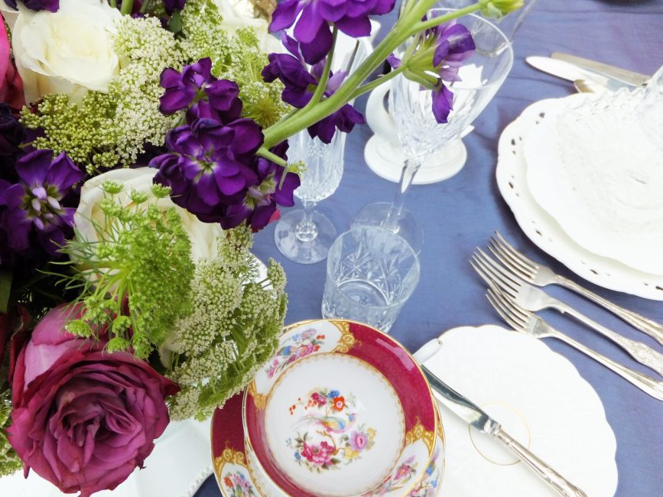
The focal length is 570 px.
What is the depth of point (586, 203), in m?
0.437
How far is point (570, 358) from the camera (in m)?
0.409
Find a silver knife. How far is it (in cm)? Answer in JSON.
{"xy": [505, 438], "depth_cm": 36.2}
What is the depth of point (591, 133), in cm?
45.1
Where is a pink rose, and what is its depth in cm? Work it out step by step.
Pixel: (82, 410)
Endpoints: (31, 336), (128, 475)
Size in the image = sqrt((128 - 31)**2 + (475 - 336)**2) = 169 px
Real size ~ 6.7 cm
Depth = focal length * real size / size in the image = 570 * 6.7 / 169 = 22.6 cm
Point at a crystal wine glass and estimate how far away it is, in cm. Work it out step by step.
Pixel: (427, 126)
Endpoints: (379, 225), (490, 23)
Size in the image = sqrt((490 - 379)**2 + (225 - 23)**2) = 230 px
Real size ~ 16.7 cm
Depth = focal length * real size / size in the image = 570 * 16.7 / 230 = 41.4 cm
